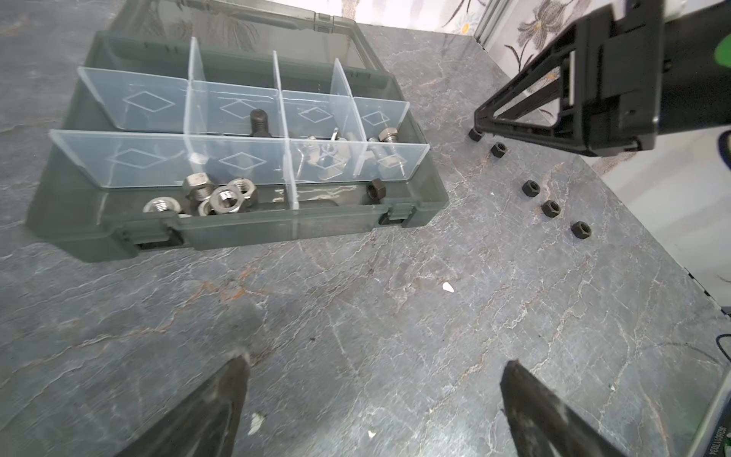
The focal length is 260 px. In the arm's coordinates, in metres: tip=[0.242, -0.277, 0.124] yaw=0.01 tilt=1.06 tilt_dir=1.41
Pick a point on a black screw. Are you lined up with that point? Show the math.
Black screw: at (259, 120)
Spot straight below the gripper: (324, 387)
Gap right in the picture ≈ -0.087 m
Gap up in the picture ≈ 0.201 m
Picture right, in the arm's axes = (cos(yaw), sin(yaw)) = (cos(0.01), sin(0.01)) = (1.000, 0.010)
Picture up, in the arm's axes = (-sin(yaw), cos(yaw)) = (-0.010, 1.000)
Move = gap right × picture right + gap up × picture up = -0.087 × (1.000, 0.010) + 0.201 × (-0.010, 1.000) = (-0.089, 0.200) m
Target = tip + move = (0.242, -0.277) + (-0.089, 0.200) = (0.153, -0.077) m
Length of the move = √((-0.089)² + 0.200²) = 0.219 m
Lined up (within 0.02 m)? 0.219 ≥ 0.02, so no
